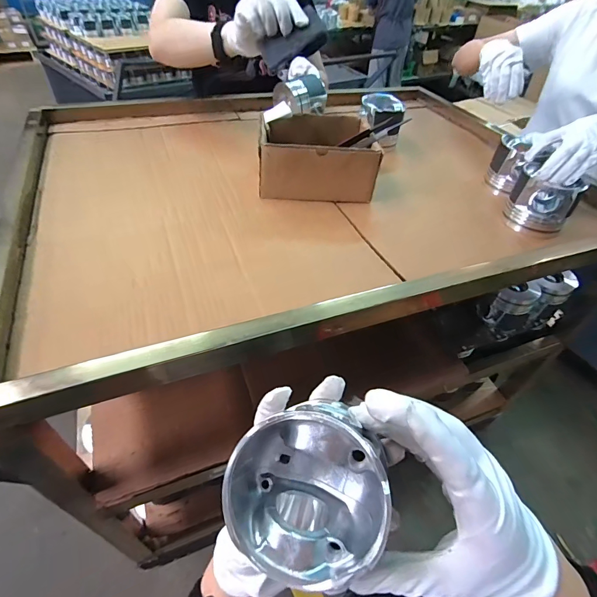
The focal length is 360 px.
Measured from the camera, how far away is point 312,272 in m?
0.502

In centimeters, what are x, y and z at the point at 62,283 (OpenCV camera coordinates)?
(-29.0, -1.8, 44.7)

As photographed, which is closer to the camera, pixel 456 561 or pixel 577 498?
pixel 456 561

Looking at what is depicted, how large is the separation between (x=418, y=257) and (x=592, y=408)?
5.510ft

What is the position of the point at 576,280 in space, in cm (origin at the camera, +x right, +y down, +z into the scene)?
(54.8, -3.6, 71.8)

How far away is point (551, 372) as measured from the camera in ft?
5.142

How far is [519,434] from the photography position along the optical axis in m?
1.526

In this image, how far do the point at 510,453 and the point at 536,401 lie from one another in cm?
24.7

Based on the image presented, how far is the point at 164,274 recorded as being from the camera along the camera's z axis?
476 mm

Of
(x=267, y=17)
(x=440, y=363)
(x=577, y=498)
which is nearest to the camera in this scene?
(x=267, y=17)

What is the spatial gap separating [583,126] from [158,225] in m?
0.677

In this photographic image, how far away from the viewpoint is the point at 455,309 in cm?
74.5

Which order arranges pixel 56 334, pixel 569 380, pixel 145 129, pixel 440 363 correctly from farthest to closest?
pixel 569 380
pixel 145 129
pixel 440 363
pixel 56 334

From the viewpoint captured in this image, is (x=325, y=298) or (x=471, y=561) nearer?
(x=471, y=561)

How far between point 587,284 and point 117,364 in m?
0.835

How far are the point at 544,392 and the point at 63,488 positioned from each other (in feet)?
5.606

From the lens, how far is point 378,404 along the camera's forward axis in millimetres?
221

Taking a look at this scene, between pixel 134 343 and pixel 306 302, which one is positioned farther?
pixel 306 302

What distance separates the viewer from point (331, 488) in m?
0.254

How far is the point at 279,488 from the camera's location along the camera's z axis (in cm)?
25.0

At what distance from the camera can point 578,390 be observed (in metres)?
1.668

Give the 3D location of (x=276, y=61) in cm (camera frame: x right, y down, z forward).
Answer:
(-3.5, -36.6, 56.2)

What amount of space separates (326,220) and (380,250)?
0.102 metres
